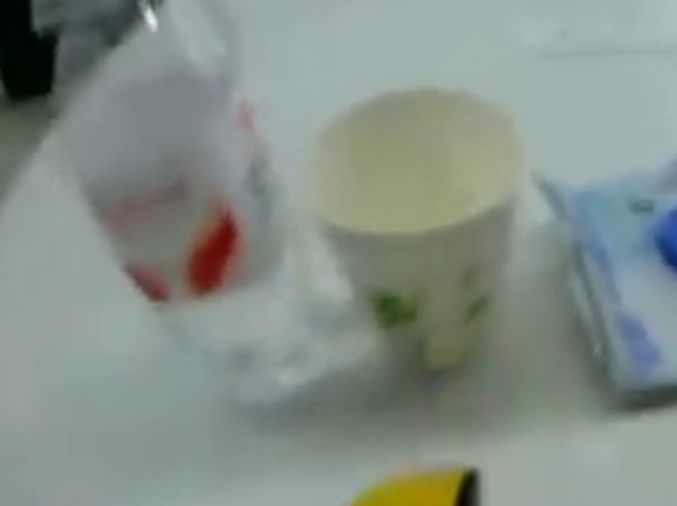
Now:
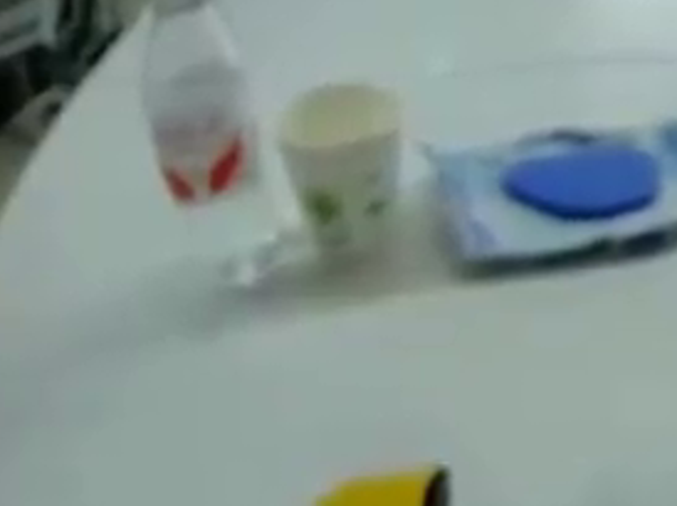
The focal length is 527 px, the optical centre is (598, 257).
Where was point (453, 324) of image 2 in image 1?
[601, 491]
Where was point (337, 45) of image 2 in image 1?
[410, 16]
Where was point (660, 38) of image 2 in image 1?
out of view
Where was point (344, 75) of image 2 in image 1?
[419, 55]
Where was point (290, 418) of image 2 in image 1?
out of view
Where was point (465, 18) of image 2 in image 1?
out of view
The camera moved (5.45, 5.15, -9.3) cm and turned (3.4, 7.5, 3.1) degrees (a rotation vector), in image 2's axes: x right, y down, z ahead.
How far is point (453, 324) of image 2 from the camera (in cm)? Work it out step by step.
In image 1: (601, 491)
Lens distortion: too large to triangulate
Estimated depth ~ 24.2 cm
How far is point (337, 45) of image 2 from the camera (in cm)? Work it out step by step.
In image 1: (410, 16)
Lens distortion: too large to triangulate
Estimated depth ~ 47.5 cm
